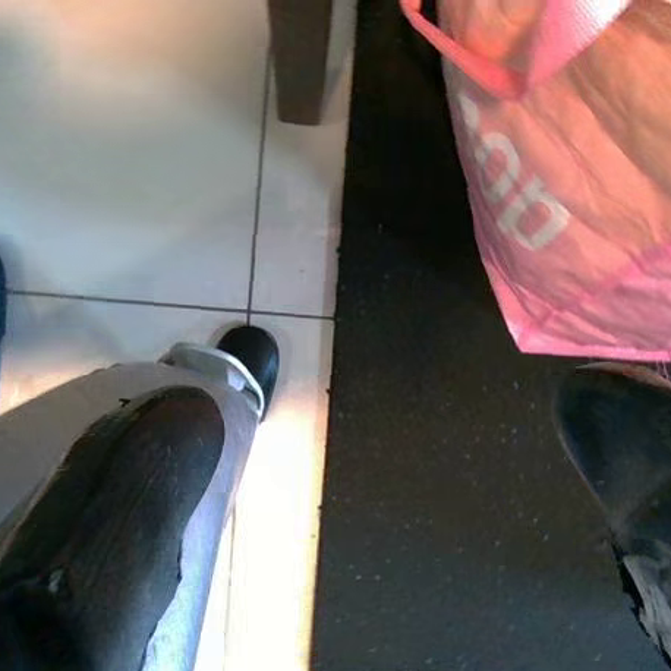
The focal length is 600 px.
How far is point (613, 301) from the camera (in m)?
0.37
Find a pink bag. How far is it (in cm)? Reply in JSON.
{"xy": [636, 147], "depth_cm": 26.3}
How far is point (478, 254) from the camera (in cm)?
60.6
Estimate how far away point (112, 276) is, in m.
0.58
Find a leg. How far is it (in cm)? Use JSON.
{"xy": [301, 22], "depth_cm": 42.2}
